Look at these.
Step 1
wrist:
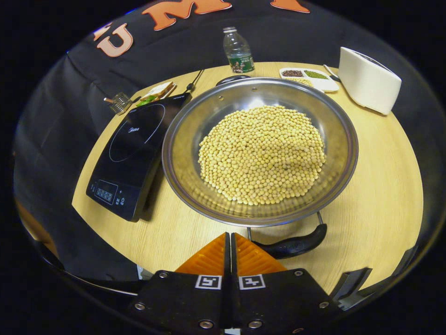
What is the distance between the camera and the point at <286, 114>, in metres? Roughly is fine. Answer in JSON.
{"answer_m": 0.23}
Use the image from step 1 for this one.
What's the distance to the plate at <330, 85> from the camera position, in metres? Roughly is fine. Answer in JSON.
{"answer_m": 0.26}
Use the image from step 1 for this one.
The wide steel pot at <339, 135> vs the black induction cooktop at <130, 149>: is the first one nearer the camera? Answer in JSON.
{"answer": true}
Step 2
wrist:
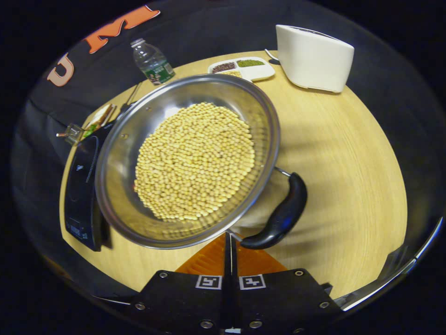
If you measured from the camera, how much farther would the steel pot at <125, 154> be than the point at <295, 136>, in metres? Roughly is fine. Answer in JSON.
{"answer_m": 0.03}
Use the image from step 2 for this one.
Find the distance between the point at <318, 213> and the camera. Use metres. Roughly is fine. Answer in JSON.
{"answer_m": 0.15}
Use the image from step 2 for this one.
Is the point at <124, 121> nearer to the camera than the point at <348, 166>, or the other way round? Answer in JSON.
{"answer": "point at <348, 166>"}
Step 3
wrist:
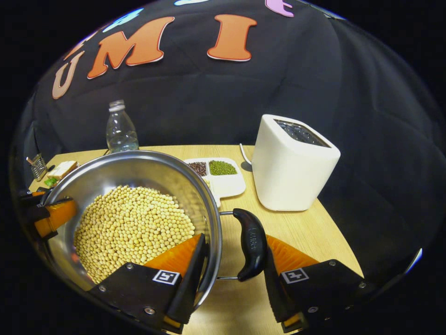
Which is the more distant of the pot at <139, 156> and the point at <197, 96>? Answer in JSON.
{"answer": "point at <197, 96>"}
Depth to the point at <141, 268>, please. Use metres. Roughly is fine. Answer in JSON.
{"answer_m": 0.06}
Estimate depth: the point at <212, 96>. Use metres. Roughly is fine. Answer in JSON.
{"answer_m": 0.55}
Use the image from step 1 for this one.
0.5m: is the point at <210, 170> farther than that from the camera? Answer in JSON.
{"answer": false}
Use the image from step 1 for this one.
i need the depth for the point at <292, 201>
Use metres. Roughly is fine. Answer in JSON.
{"answer_m": 0.17}
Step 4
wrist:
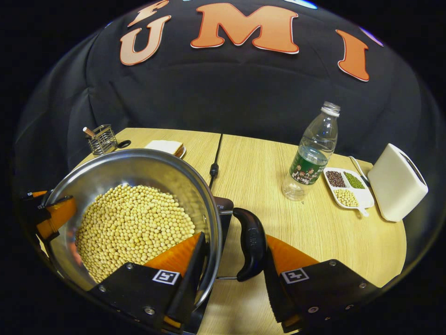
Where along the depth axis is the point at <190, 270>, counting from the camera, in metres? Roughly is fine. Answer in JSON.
{"answer_m": 0.08}
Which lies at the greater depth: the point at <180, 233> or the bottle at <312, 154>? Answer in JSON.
{"answer": "bottle at <312, 154>"}
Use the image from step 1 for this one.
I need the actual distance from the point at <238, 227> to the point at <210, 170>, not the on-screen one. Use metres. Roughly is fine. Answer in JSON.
{"answer_m": 0.10}
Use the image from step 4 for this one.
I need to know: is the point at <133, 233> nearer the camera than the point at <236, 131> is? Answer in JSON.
{"answer": true}
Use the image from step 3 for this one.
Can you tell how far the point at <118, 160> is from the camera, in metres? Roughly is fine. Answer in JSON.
{"answer_m": 0.20}
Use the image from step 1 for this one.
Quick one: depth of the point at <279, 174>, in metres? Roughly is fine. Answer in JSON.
{"answer_m": 0.19}
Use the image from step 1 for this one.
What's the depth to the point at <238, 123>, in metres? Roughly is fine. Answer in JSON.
{"answer_m": 0.25}
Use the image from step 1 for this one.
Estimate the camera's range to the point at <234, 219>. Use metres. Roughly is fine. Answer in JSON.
{"answer_m": 0.14}
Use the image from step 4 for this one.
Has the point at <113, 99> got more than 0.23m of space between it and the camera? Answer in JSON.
{"answer": true}
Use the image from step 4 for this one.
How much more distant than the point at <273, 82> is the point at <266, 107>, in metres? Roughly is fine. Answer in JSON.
{"answer_m": 0.08}
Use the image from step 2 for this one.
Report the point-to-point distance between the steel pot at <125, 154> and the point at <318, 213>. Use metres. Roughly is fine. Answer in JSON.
{"answer_m": 0.32}
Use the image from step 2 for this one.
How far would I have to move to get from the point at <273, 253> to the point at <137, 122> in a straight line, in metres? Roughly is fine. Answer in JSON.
{"answer_m": 0.31}
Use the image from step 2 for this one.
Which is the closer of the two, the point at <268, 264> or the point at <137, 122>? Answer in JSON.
{"answer": "point at <268, 264>"}
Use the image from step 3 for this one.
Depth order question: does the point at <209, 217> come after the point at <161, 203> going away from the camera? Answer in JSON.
{"answer": false}
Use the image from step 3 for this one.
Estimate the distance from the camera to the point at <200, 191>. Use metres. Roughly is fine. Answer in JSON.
{"answer_m": 0.16}
